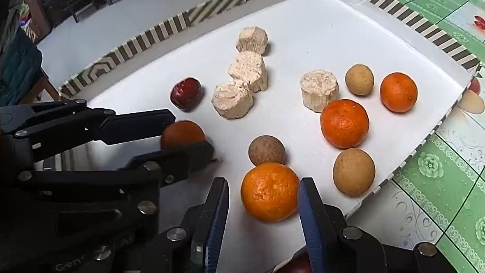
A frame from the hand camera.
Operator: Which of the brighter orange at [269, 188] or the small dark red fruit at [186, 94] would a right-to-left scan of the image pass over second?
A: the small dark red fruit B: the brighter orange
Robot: A
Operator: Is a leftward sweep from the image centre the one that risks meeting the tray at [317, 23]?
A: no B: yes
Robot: A
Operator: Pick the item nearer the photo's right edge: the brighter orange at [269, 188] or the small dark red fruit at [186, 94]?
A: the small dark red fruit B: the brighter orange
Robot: B
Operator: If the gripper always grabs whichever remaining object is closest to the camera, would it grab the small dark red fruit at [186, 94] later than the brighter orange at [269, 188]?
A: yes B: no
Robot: A
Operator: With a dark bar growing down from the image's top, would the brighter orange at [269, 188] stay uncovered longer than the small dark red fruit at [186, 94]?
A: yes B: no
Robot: A
